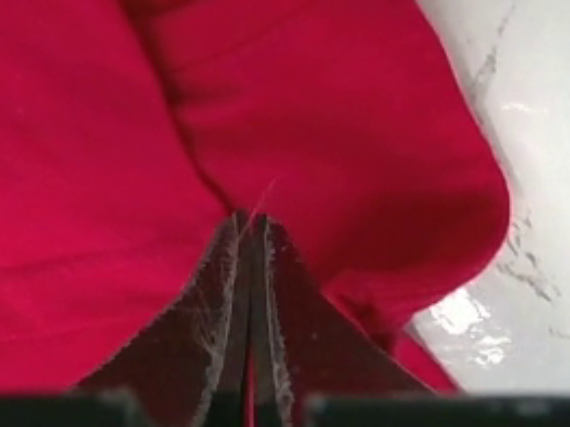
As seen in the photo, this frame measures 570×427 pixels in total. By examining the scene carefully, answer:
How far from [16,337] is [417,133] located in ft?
0.450

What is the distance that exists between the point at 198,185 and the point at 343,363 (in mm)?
132

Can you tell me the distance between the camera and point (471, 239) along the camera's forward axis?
0.202 m

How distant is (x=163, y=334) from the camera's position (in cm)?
9.7

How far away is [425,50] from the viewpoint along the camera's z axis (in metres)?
0.189

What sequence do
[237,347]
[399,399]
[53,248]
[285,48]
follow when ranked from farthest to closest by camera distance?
1. [53,248]
2. [285,48]
3. [237,347]
4. [399,399]

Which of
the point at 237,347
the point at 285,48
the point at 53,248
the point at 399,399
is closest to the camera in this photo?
the point at 399,399

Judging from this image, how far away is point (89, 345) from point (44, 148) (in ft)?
0.212

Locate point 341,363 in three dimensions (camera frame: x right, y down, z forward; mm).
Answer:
(6, 15, 88)

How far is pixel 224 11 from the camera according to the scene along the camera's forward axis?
0.642 ft

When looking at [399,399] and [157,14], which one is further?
[157,14]

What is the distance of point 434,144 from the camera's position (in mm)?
199

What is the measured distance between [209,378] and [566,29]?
0.445 ft

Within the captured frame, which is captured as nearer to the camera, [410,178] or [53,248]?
[410,178]

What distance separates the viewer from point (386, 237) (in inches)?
8.26

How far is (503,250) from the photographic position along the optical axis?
21.3 centimetres

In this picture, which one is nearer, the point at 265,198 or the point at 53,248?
the point at 265,198

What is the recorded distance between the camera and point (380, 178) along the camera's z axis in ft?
0.676

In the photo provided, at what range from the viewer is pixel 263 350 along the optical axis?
9.3 centimetres

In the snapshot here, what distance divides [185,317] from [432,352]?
0.141 m

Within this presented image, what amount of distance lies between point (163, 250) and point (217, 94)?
0.157 feet

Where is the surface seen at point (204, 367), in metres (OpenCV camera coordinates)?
(-0.008, 0.015, 0.087)

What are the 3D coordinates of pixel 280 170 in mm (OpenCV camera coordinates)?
(-1, -11, 210)
